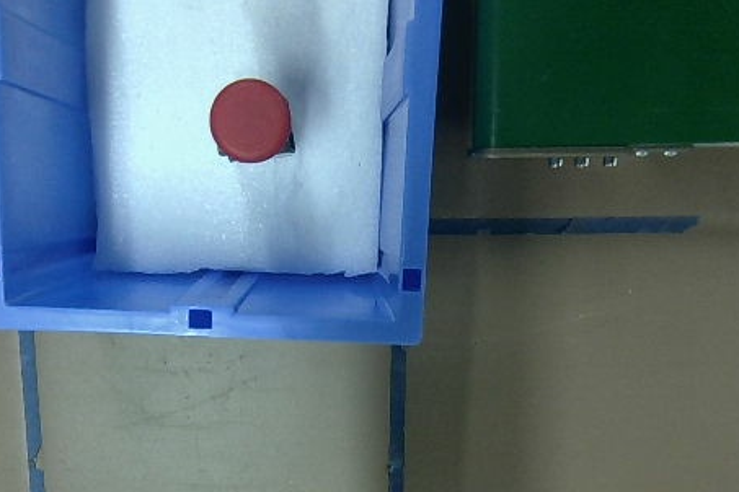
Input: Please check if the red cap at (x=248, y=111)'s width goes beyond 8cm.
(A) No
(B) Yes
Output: (A) No
